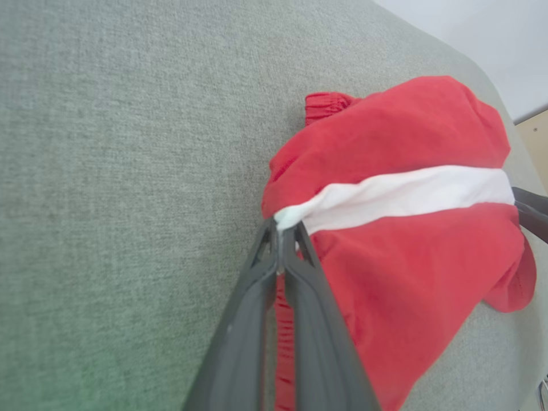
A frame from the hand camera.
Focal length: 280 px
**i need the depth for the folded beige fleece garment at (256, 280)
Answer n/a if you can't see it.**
n/a

